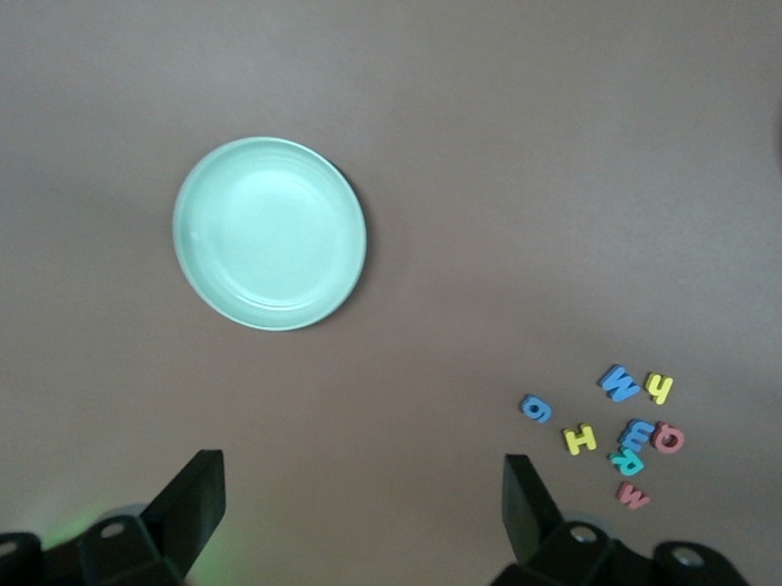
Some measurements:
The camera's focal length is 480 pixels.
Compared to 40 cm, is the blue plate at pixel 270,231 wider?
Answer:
nope
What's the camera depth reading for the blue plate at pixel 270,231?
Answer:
around 50.7 cm
